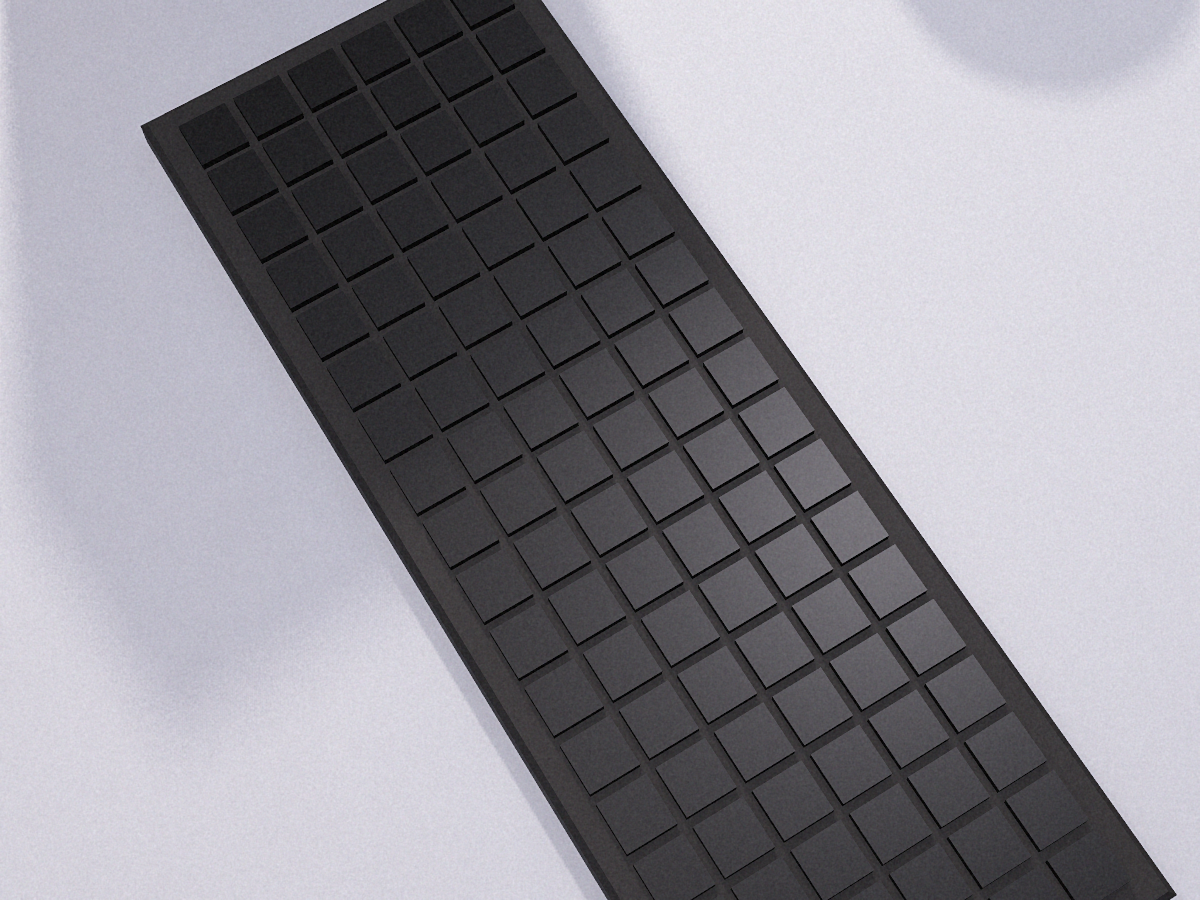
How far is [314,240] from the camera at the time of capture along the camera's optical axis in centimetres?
62.4

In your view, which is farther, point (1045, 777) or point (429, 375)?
point (429, 375)

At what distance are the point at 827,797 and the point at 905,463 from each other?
0.108m

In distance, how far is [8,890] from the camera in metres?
0.566

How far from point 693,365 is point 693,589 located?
0.069m

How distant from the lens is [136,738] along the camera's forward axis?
0.581m

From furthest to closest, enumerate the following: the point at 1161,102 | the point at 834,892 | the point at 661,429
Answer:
the point at 1161,102, the point at 661,429, the point at 834,892

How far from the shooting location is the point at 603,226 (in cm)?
62.5

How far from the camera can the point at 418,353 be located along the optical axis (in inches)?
23.87

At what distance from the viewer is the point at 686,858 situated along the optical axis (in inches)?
21.70

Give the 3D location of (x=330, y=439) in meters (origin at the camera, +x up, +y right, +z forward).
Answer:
(0.003, -0.079, 0.604)

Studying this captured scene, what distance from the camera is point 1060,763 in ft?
1.848

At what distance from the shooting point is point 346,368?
605mm

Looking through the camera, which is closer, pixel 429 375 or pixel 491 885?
pixel 491 885

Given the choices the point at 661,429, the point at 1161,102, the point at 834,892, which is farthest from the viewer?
the point at 1161,102

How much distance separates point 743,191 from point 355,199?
12.1cm

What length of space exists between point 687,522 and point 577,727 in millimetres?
67

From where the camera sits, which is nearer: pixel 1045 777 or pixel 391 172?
pixel 1045 777

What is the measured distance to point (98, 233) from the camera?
2.102 feet

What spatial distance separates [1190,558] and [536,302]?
0.674 feet

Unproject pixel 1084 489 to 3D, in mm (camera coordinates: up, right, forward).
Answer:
(-12, 143, 608)

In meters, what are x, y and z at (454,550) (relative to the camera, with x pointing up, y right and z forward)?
(-0.028, -0.041, 0.584)

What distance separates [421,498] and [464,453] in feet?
0.060
